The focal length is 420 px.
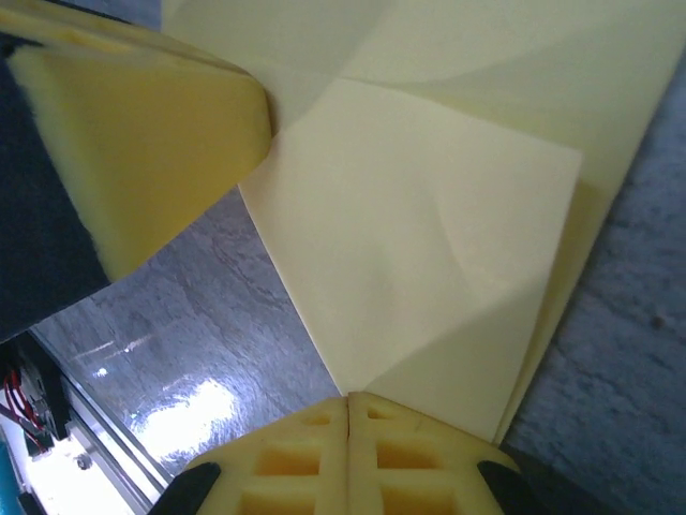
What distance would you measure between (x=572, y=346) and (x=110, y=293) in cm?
17.3

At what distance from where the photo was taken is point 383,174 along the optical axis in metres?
0.071

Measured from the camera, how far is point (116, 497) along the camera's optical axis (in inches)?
10.71

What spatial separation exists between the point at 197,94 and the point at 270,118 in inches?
0.71

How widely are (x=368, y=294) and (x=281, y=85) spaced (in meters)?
0.043

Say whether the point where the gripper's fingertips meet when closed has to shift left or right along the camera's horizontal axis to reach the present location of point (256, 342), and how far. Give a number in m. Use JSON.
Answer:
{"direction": "left", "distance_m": 0.025}

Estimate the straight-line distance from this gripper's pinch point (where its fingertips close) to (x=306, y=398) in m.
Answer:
0.017

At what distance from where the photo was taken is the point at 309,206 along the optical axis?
0.084 metres

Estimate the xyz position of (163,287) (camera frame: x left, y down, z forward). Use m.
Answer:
(0.061, 0.010, 0.140)

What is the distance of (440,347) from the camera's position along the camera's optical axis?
74 millimetres

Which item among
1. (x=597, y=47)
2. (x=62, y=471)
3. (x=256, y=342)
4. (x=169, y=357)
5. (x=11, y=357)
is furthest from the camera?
(x=62, y=471)

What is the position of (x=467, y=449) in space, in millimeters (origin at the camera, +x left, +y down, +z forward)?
(-20, 31, 67)

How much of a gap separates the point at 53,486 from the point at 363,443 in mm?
524

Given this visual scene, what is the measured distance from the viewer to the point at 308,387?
0.105 metres

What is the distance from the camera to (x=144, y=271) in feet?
0.481

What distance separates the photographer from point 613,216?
0.052 m

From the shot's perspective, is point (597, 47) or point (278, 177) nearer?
point (597, 47)

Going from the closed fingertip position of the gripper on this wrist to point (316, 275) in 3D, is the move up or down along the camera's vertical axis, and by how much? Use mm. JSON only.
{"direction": "up", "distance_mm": 32}

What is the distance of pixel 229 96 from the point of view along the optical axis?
0.073m

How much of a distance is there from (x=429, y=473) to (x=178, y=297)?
102 mm

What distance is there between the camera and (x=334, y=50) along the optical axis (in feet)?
0.230

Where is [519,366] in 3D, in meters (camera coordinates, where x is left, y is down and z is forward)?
(-0.027, 0.017, 0.065)

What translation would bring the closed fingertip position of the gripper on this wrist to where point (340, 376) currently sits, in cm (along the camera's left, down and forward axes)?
(0.2, -0.9, 0.1)

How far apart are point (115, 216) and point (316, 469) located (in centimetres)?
5.3

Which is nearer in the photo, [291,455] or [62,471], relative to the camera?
[291,455]

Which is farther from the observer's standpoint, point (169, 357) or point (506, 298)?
point (169, 357)

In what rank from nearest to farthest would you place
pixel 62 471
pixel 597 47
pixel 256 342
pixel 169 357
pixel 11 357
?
1. pixel 597 47
2. pixel 256 342
3. pixel 169 357
4. pixel 11 357
5. pixel 62 471
